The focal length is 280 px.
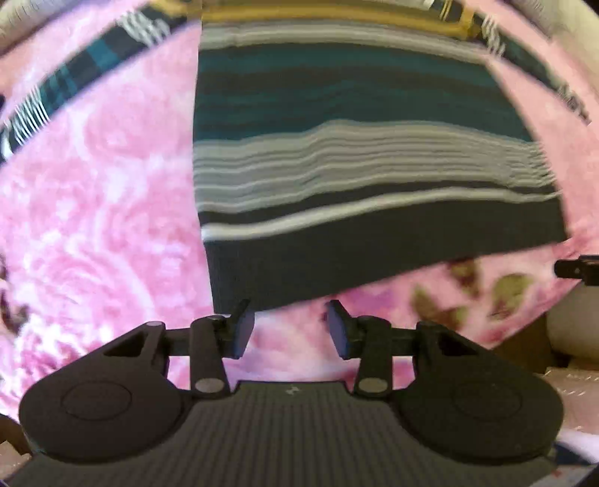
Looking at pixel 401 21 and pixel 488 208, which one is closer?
pixel 488 208

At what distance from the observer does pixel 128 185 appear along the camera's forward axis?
0.226 metres

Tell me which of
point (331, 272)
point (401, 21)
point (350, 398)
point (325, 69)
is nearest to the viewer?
point (350, 398)

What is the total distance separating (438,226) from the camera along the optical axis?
0.740ft

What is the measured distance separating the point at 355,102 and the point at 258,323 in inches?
8.89

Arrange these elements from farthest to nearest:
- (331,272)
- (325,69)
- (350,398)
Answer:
(325,69)
(331,272)
(350,398)

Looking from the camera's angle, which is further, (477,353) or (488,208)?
(488,208)

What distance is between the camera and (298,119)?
9.68 inches

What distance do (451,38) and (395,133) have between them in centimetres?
29.9

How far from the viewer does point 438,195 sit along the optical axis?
23.2cm

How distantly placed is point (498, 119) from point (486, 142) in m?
0.068

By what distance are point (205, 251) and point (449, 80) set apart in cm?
35.8

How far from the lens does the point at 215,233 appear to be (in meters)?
0.214

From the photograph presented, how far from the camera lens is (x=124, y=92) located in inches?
10.24

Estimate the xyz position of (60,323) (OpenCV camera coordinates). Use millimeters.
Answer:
(-215, 79, 186)

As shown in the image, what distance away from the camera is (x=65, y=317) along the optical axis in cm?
18.8

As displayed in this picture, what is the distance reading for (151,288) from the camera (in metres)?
0.203

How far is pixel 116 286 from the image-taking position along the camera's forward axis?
7.92 inches

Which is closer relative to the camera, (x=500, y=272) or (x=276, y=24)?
(x=500, y=272)

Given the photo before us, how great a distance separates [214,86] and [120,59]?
183 mm

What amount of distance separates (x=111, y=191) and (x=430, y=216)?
29.4 centimetres

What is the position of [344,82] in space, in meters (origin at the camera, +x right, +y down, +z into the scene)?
(0.056, -0.166, 0.264)

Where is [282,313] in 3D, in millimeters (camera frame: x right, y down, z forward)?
(-7, 56, 204)
